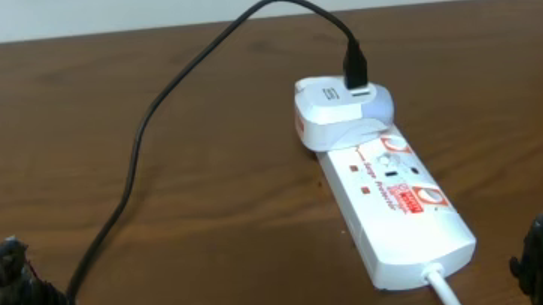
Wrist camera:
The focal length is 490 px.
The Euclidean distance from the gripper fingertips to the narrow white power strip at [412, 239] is 209 mm.
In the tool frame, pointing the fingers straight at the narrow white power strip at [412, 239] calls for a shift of 86 mm right and 119 mm down.
